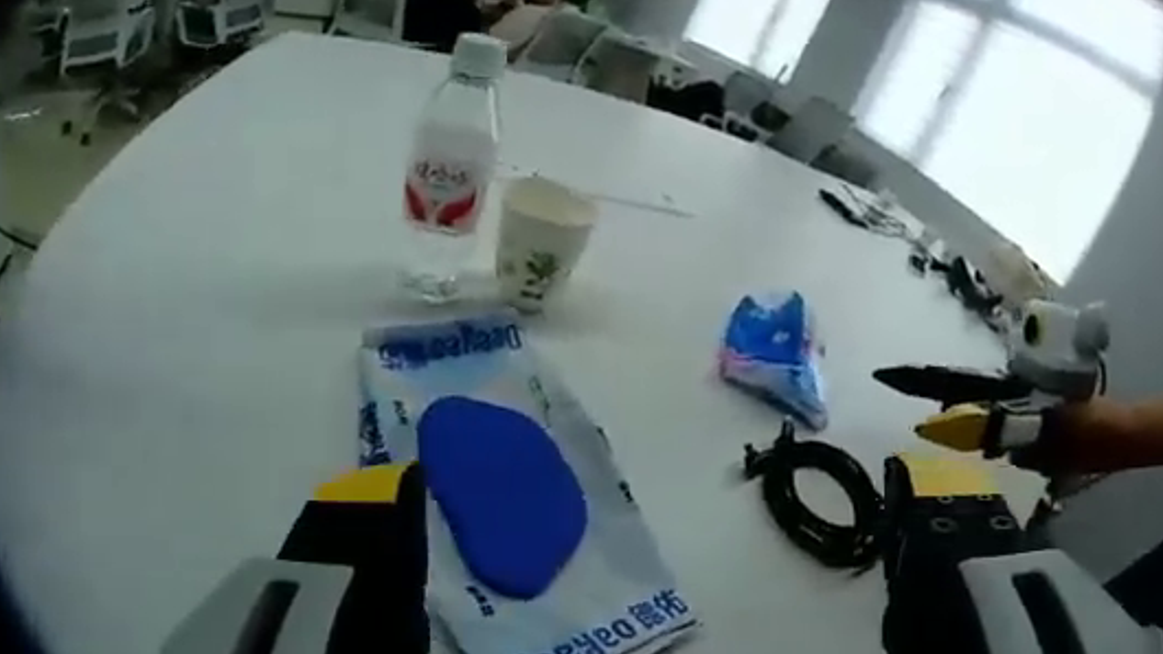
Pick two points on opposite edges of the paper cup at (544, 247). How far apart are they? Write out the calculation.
Actual span ~ 5.6 cm
Edge pixels: (499, 230), (575, 260)
Apparent span = sqrt((575 - 499)**2 + (260 - 230)**2) = 82 px
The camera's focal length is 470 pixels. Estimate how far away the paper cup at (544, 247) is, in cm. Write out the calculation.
Distance = focal length * actual span / apparent span = 470 * 5.6 / 82 = 32.1 cm
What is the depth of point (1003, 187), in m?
1.84
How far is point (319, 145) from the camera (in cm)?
39.6
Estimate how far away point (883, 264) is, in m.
0.89
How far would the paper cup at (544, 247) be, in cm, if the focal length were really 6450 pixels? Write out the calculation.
Distance = focal length * actual span / apparent span = 6450 * 5.6 / 82 = 440.5 cm
